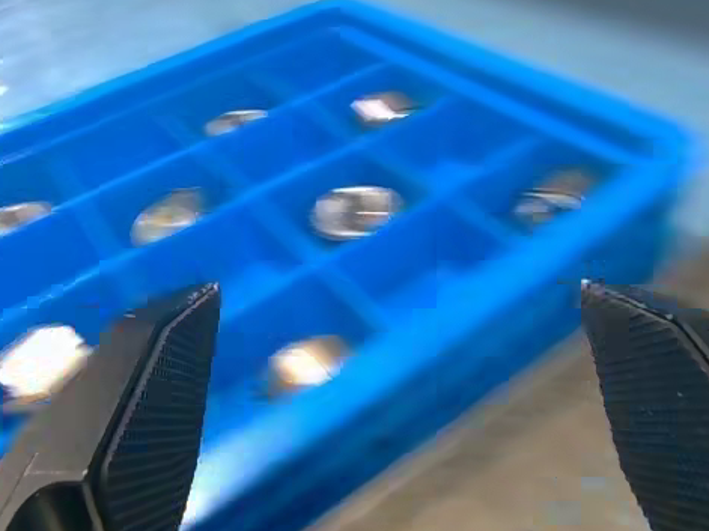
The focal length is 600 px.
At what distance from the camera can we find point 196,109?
315 mm

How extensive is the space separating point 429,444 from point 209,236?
0.394ft

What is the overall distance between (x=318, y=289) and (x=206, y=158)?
0.10 m

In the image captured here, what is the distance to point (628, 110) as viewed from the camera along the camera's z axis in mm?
215

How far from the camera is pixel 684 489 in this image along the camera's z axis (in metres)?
0.08

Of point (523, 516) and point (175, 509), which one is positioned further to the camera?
point (523, 516)

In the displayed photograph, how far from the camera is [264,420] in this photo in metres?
0.15

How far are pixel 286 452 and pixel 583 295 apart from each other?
8.2 cm

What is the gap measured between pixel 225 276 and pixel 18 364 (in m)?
0.09

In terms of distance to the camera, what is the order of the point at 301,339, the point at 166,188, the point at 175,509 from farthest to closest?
the point at 166,188 → the point at 301,339 → the point at 175,509

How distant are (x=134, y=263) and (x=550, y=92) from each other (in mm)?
178

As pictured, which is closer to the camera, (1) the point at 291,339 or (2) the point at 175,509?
(2) the point at 175,509

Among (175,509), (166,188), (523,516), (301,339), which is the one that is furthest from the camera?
(166,188)

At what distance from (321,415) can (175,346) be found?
0.08 metres

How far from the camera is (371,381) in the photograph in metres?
0.16

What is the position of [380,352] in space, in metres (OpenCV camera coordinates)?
(0.007, 0.024, 0.163)

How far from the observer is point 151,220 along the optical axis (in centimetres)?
26.8

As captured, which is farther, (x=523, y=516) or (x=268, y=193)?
(x=268, y=193)

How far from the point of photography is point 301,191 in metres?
0.26

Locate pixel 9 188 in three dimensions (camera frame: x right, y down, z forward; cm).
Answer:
(-16.9, -3.7, 28.0)

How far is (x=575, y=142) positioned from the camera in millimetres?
225

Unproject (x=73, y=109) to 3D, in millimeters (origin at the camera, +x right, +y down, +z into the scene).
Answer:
(-138, -76, 280)

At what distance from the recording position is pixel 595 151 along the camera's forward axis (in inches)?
8.62
